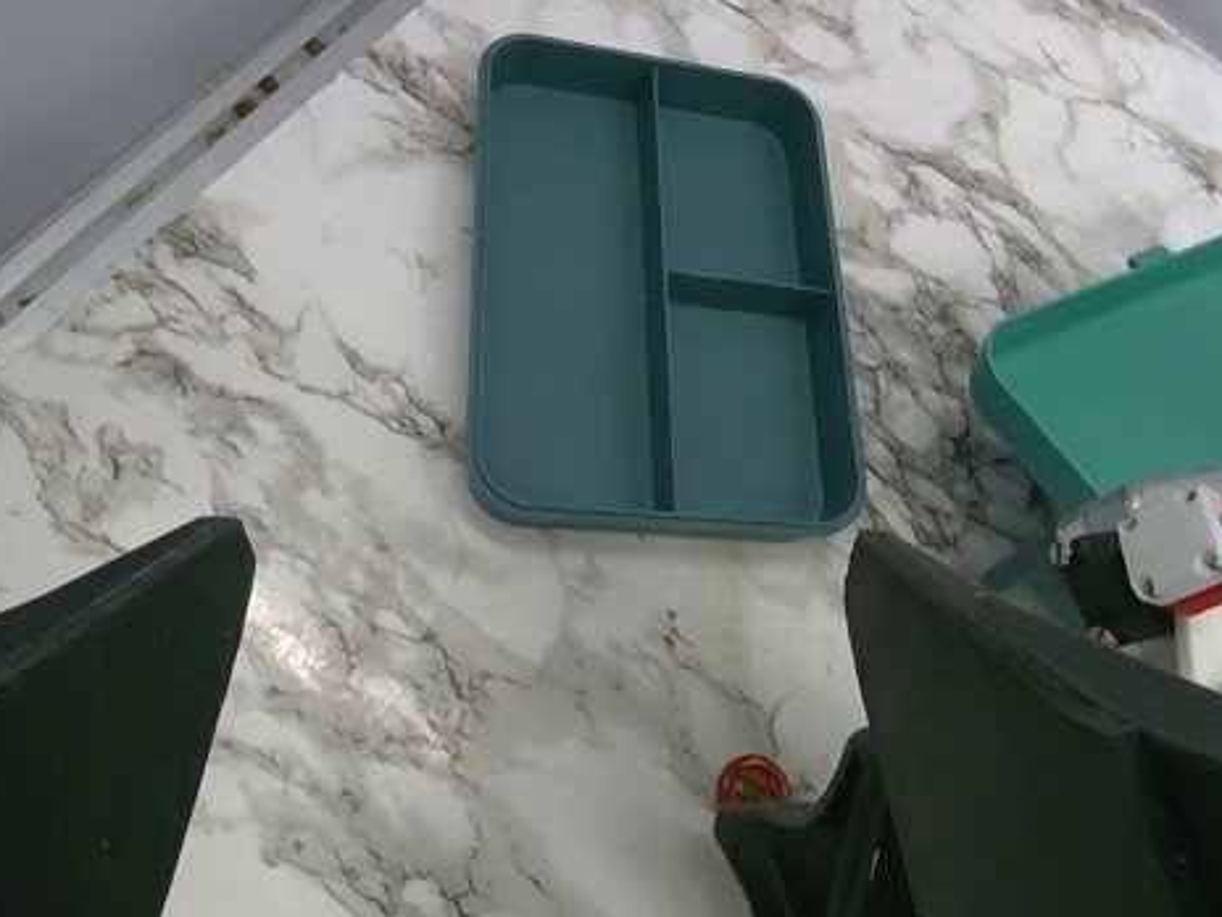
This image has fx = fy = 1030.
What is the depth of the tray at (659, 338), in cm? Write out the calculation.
Physical size: about 15.4 cm
Edge pixels: (476, 282), (842, 293)
Apparent size = sqrt((842 - 476)^2 + (293 - 282)^2) = 366 px
Depth = focal length * physical size / apparent size = 1030 * 15.4 / 366 = 43.3 cm
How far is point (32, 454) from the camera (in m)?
0.35
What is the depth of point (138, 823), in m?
0.11
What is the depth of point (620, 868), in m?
0.35
